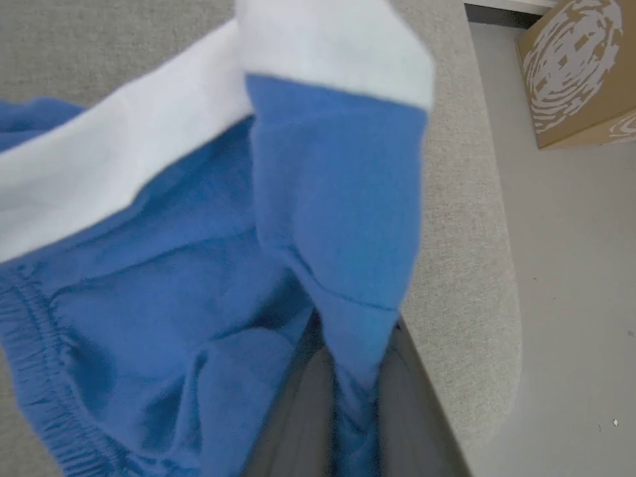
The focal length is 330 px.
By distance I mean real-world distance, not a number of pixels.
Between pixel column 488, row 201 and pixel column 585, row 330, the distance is 65.3cm.
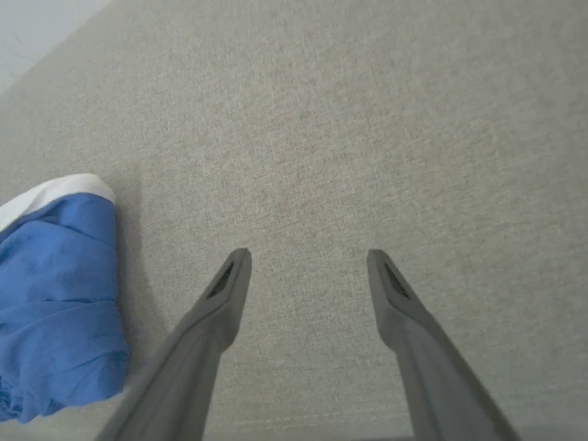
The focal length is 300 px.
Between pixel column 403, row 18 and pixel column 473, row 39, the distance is 4.2cm.
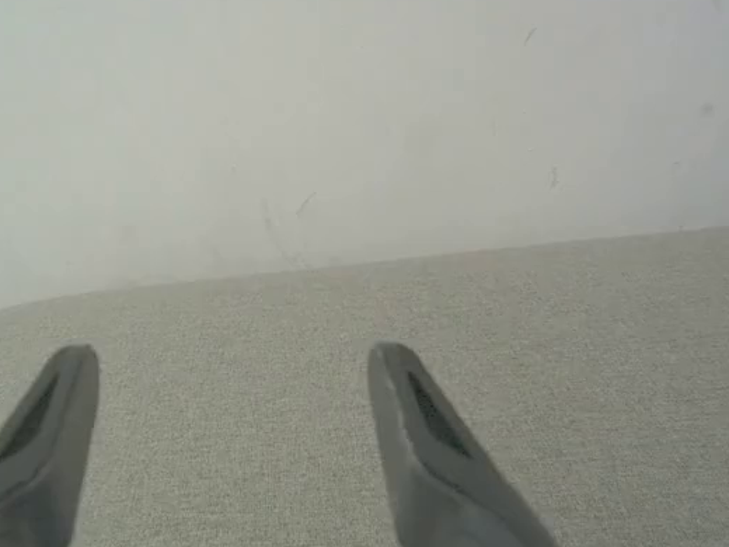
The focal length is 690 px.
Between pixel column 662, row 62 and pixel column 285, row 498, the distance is 49.1cm.
